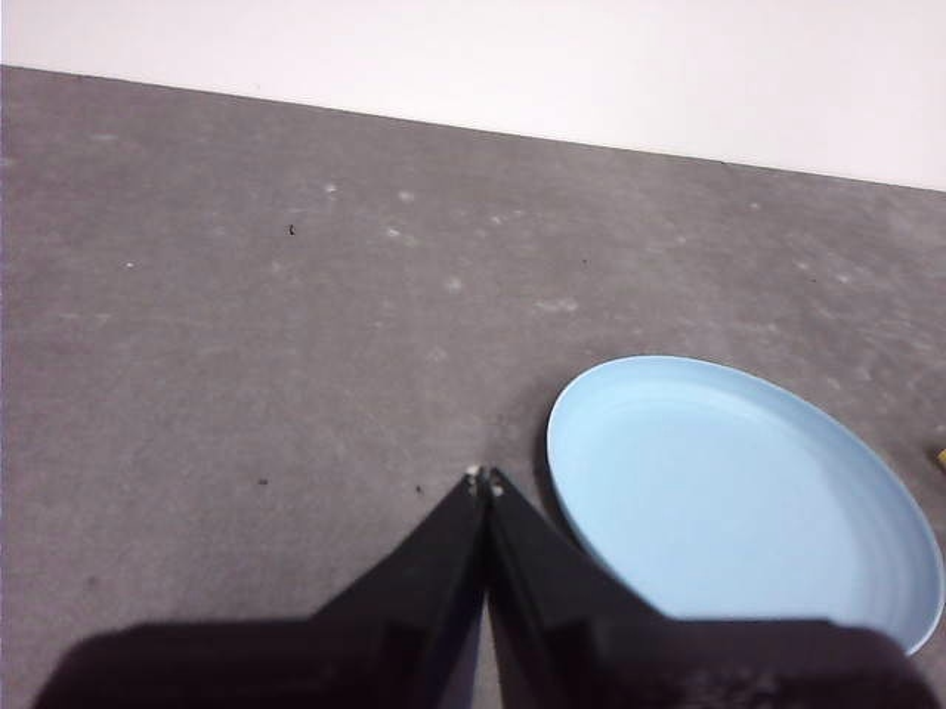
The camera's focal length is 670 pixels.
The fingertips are 16 centimetres off the tabletop.
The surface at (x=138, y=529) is 0 centimetres above the tabletop.
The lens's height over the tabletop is 26 centimetres.
